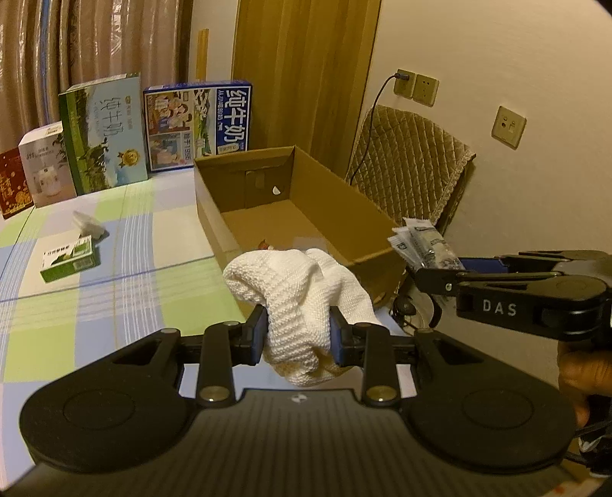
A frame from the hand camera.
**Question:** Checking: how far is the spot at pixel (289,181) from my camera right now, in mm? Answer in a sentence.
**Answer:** The range from the camera to the spot at pixel (289,181) is 604 mm.

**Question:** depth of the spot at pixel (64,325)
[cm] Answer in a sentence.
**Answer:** From the lens, the spot at pixel (64,325) is about 30.6 cm away.

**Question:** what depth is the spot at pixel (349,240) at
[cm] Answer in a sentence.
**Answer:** In camera coordinates, the spot at pixel (349,240) has a depth of 48.0 cm.

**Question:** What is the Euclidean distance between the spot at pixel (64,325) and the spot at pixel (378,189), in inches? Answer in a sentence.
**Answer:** The real-world distance between the spot at pixel (64,325) and the spot at pixel (378,189) is approximately 35.7 in.

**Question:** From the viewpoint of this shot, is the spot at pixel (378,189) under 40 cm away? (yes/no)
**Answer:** No

